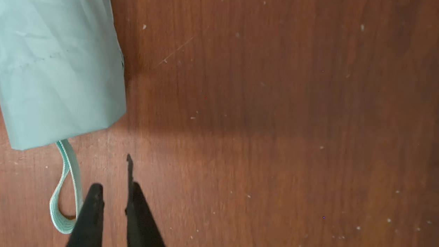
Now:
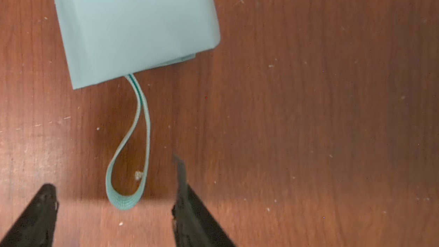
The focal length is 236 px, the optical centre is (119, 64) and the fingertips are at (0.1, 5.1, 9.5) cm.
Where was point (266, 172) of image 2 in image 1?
[189, 207]
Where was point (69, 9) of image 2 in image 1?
[0, 90]
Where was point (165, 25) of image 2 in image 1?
[66, 111]
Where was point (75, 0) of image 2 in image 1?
[2, 84]
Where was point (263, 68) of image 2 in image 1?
[186, 120]
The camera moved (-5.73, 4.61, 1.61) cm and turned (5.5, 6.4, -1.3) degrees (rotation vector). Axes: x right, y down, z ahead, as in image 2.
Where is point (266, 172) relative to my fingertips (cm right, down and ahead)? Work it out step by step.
Same point in image 1: (189, 207)
Lens distortion: small
Corrected for the turn = (189, 207) rotated by (-5.5, -6.4, 1.3) degrees = (161, 237)
Shift in x = 161 - 266 = -105 px
Pixels from centre = 161 - 119 = 42 px
Depth = (focal length · move right - pixels from centre · move ahead) / shift = (236 · (-5.73) - 42 · 1.61) / (-105) = (-1352.28 - 67.62) / (-105) = -1419.9 / (-105) = 13.5 cm
Right of the camera ≈ 8.4 cm
Down from the camera ≈ 5.8 cm
From the fingertips = (right, down, depth) - fingertips = (8.4, 5.8, 13.5) - (0.1, 5.1, 9.5) = (8.3, 0.7, 4.0) cm
Is that point where the fingertips would close? no
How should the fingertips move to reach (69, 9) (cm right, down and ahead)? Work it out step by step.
Same point in image 1: (0, 90)
Lens distortion: small
Corrected for the turn = (0, 90) rotated by (-5.5, -6.4, 1.3) degrees = (-38, 113)
Shift in x = -38 - 69 = -107 px
Pixels from centre = -38 - 119 = -157 px
Depth = (focal length · move right - pixels from centre · move ahead) / shift = (236 · (-5.73) - (-157) · 1.61) / (-107) = (-1352.28 - (-252.77)) / (-107) = -1099.51 / (-107) = 10.3 cm
Right of the camera ≈ -2.2 cm
Down from the camera ≈ -2.2 cm
From the fingertips = (right, down, depth) - fingertips = (-2.2, -2.2, 10.3) - (0.1, 5.1, 9.5) = (-2.3, -7.3, 0.8) cm
Is that point where the fingertips would close? no
